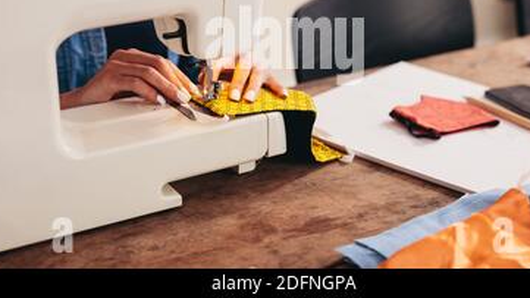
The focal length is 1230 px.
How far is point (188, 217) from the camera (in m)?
1.225
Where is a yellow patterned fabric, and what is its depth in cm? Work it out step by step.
Pixel: (288, 112)
Edges: (220, 91), (342, 154)
Span in pixels = √((342 − 220)² + (154 − 91)²) = 137 px
True span ≈ 14.7 cm
Depth = focal length × true span ÷ span in pixels = 1230 × 14.7 ÷ 137 = 132.0 cm
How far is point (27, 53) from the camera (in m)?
1.157
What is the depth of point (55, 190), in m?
1.190
